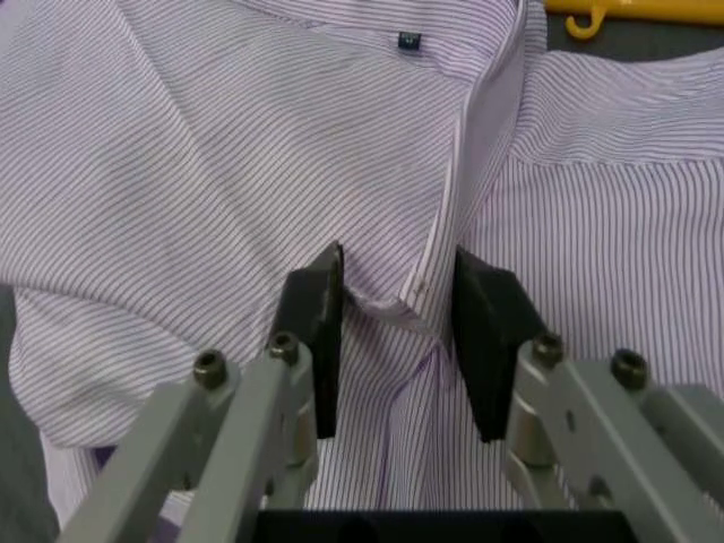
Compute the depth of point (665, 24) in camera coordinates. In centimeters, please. 22.4 centimeters, roughly.
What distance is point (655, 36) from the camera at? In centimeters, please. Close to 22.2 centimeters.
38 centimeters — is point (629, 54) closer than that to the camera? yes
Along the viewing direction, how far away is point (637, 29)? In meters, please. 0.225 meters.
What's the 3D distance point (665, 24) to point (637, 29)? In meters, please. It's about 0.016 meters.
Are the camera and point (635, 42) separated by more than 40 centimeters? no
